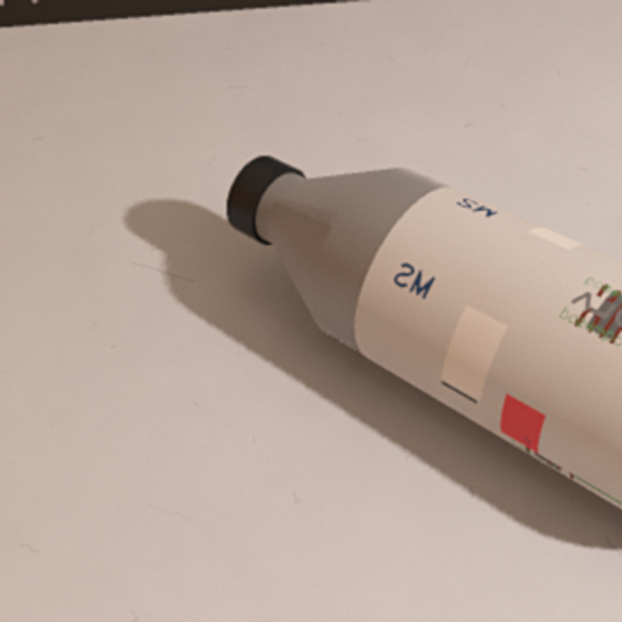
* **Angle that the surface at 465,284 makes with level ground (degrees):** 37
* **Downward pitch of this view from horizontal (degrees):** 42
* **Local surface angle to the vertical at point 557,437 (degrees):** 1
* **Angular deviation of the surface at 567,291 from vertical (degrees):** 74
